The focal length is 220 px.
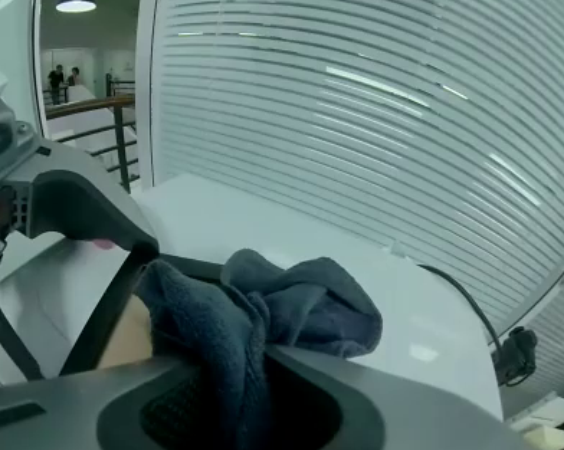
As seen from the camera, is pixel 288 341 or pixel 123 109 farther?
pixel 123 109

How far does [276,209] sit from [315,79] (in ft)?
0.855

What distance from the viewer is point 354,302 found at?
120mm

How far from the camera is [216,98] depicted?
0.405 meters

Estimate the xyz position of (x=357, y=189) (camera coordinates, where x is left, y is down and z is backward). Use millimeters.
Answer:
(-145, -69, -412)

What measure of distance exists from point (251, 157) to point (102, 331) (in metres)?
0.408

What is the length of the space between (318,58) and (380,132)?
167 mm

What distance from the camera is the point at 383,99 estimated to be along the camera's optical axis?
336 mm

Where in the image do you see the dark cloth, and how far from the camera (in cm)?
[291, 301], 11.3 cm

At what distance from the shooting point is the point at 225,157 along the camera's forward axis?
455mm

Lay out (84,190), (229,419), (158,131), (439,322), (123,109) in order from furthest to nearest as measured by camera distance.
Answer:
(123,109), (158,131), (439,322), (84,190), (229,419)

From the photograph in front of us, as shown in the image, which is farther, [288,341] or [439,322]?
[439,322]

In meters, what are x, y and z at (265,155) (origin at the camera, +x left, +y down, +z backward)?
(0.032, -0.141, -0.434)

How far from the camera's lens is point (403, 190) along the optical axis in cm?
38.8

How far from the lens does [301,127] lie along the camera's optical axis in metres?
0.392

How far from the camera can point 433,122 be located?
12.84 inches

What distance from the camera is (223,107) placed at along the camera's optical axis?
41.0cm

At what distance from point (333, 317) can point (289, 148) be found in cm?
35.8
